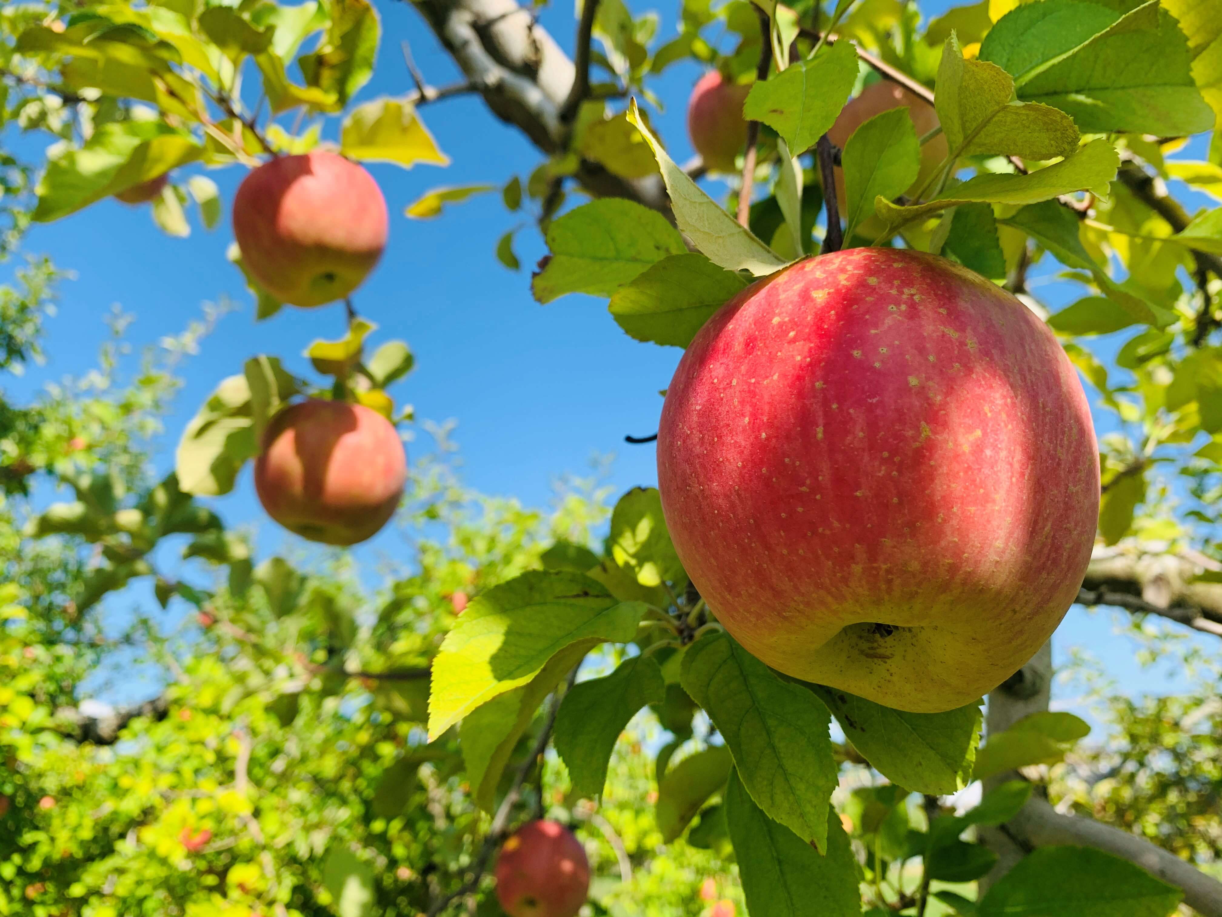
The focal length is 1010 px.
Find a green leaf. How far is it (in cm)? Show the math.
Position in the image: (1018, 187)
Edges: (879, 214), (1118, 163)
Size in pixels = sqrt((1118 - 879)**2 + (214 - 163)**2) = 244 px
True size ~ 4.7 cm
Depth = focal length * true size / size in pixels = 1010 * 4.7 / 244 = 19.5 cm
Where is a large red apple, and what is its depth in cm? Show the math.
Position in the image: (881, 476)
Edges: (760, 281), (1006, 677)
Size in pixels = sqrt((1006 - 760)**2 + (677 - 281)**2) = 466 px
True size ~ 9.1 cm
Depth = focal length * true size / size in pixels = 1010 * 9.1 / 466 = 19.7 cm
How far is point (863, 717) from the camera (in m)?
0.247
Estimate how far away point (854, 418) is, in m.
0.188
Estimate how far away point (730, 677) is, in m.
0.251
